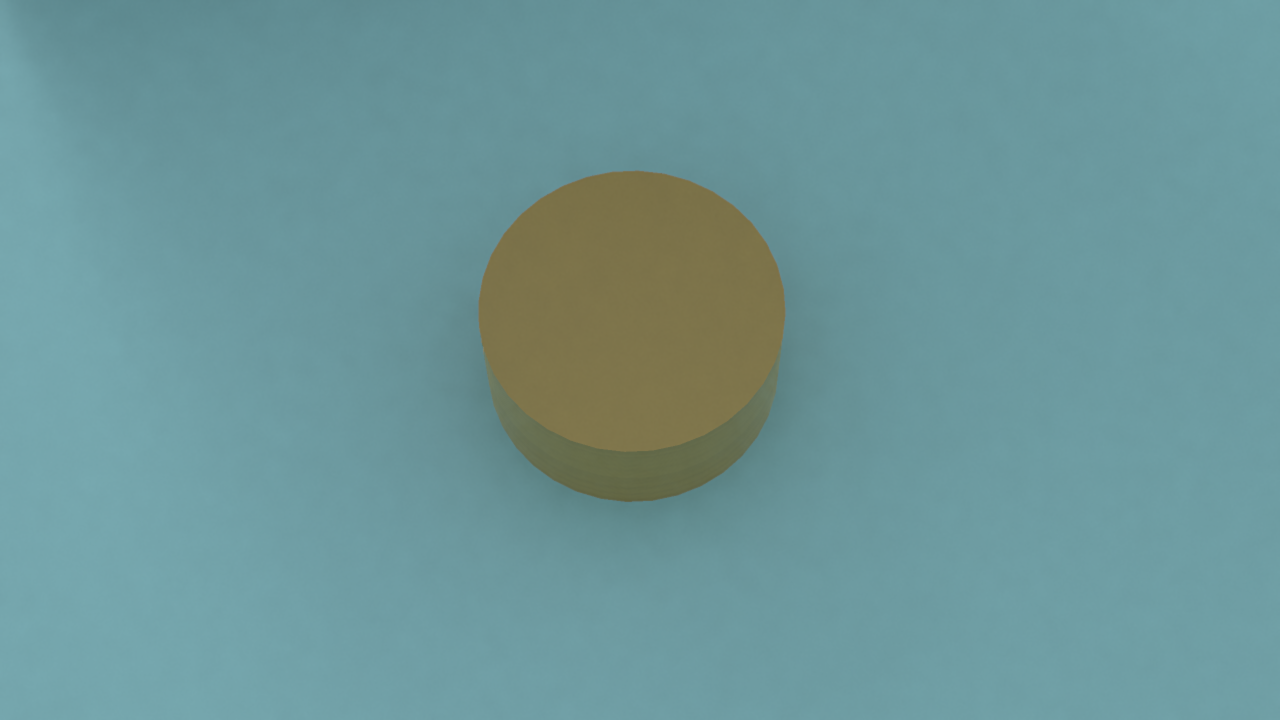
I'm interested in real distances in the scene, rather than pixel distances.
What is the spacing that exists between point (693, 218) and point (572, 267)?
0.062 ft

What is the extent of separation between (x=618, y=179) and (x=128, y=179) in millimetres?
80

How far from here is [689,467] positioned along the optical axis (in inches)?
12.87

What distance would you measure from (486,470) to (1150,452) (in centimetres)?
9.7

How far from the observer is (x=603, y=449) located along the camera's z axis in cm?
31.7

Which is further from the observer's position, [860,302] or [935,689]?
[860,302]

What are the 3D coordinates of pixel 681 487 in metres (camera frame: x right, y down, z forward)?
(0.006, 0.018, 0.333)

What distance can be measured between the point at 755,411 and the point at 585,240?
0.034 m

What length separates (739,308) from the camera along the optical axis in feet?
1.065

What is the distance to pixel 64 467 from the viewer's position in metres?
0.338

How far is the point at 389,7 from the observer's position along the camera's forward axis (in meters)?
0.368

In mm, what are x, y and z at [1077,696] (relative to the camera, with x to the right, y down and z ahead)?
(61, 47, 324)

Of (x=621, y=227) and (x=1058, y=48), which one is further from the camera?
(x=1058, y=48)

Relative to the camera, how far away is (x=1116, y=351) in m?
0.344

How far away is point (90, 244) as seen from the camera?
0.352 meters

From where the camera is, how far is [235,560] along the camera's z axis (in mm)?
333
